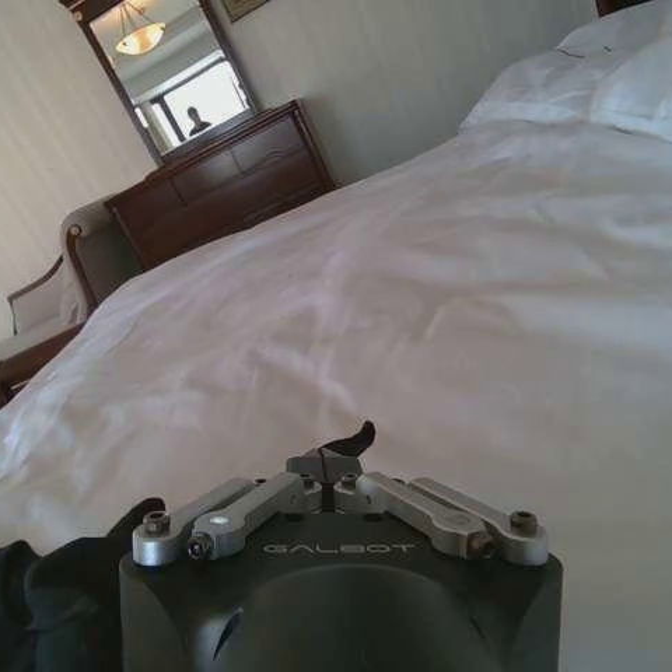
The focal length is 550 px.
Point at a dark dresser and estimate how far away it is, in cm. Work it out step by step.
Location: (263, 168)
Edges: (127, 236), (313, 142)
Apparent size = sqrt((313 - 127)^2 + (236 - 142)^2) = 208 px
Real size: about 113.2 cm
Depth = focal length * real size / apparent size = 550 * 113.2 / 208 = 299.3 cm
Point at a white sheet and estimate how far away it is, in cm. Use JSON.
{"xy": [521, 300], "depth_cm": 44.8}
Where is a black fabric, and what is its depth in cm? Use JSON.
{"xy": [11, 609], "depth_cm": 39.0}
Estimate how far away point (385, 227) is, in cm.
74.7
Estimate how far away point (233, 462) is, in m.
0.44
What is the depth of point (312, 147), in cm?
276.8
